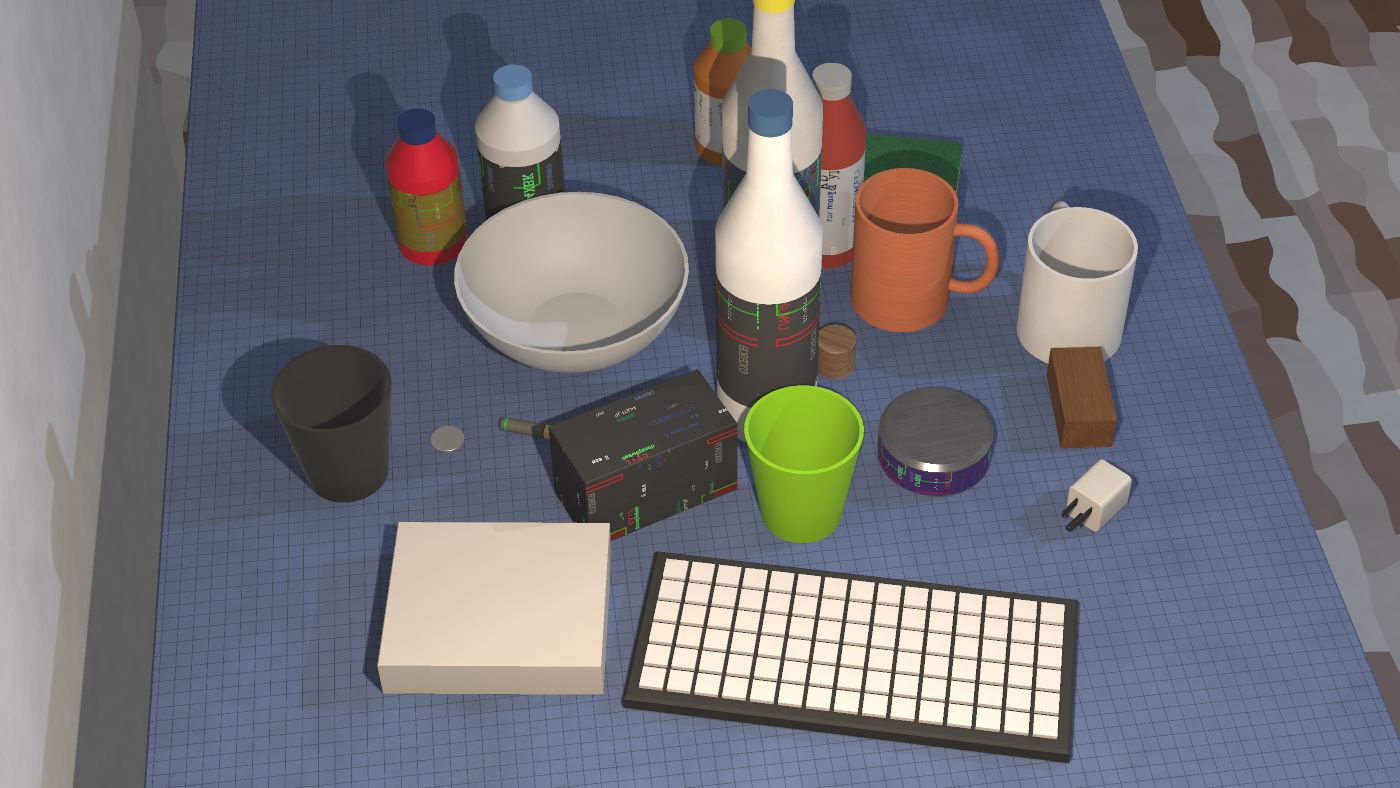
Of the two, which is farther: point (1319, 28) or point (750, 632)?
point (1319, 28)

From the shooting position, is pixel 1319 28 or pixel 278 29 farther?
pixel 1319 28

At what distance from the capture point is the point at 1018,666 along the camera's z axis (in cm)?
147.2

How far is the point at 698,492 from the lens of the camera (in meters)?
1.58

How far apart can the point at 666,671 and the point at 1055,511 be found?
322mm

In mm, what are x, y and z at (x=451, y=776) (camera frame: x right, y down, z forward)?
(-166, 255, 1438)

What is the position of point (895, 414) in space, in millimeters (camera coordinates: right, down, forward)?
(146, 15, 1608)

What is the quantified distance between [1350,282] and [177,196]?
139.9cm

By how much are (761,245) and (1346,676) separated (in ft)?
1.64

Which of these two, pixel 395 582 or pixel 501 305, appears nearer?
pixel 395 582

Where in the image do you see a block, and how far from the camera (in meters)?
(1081,397), 1.625 meters

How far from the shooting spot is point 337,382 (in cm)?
160.4

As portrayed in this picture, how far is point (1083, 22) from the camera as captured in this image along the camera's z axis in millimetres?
1986

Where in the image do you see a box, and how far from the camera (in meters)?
[497, 609], 1.490 meters

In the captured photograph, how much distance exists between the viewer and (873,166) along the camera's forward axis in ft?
5.95

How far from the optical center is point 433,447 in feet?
5.38

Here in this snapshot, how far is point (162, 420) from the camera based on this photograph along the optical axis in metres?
2.10

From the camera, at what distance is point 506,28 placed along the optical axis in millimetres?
1992

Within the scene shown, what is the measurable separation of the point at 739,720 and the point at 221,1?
945 millimetres
